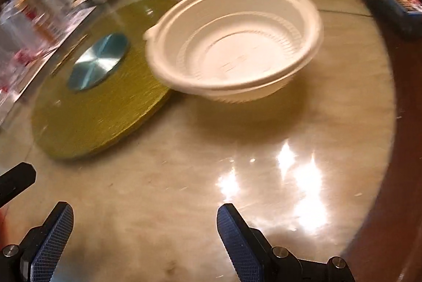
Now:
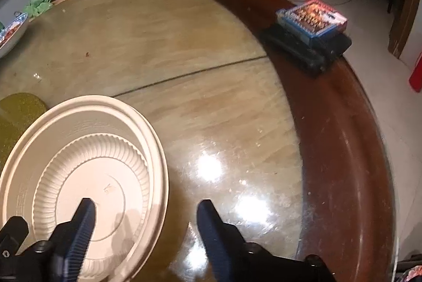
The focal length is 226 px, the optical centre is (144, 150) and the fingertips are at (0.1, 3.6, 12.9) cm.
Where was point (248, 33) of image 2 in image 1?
out of view
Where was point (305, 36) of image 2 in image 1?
[399, 9]
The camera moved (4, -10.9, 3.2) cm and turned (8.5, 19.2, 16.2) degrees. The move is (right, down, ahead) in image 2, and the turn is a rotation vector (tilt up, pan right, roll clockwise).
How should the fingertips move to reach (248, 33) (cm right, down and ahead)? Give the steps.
Match in image 1: out of view, so can't triangulate
Depth by eye: about 23.1 cm
Right of the camera: about 12.9 cm
Down from the camera: about -14.5 cm
Offset = (right, down, depth) - fingertips = (12.9, -14.5, 23.1) - (0.1, 3.6, 12.9) = (12.8, -18.1, 10.2) cm
Between the fingers? no
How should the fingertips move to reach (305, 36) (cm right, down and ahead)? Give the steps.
Match in image 1: (399, 9)
Lens distortion: too large to triangulate
Depth by eye: about 17.2 cm
Right of the camera: about 17.3 cm
Down from the camera: about -12.2 cm
Offset = (right, down, depth) - fingertips = (17.3, -12.2, 17.2) - (0.1, 3.6, 12.9) = (17.2, -15.8, 4.3) cm
Between the fingers? no
